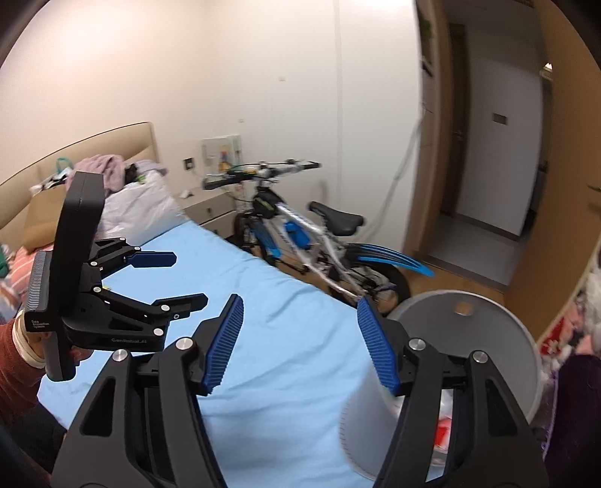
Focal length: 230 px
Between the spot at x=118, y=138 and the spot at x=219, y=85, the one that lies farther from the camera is the spot at x=219, y=85.
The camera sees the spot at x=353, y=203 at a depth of 1.19m.
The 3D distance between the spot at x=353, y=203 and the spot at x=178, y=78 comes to 1.58m.
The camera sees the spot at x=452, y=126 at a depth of 1.90m.
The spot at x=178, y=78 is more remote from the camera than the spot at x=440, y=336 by 0.94m.
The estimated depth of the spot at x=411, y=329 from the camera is 0.27m.
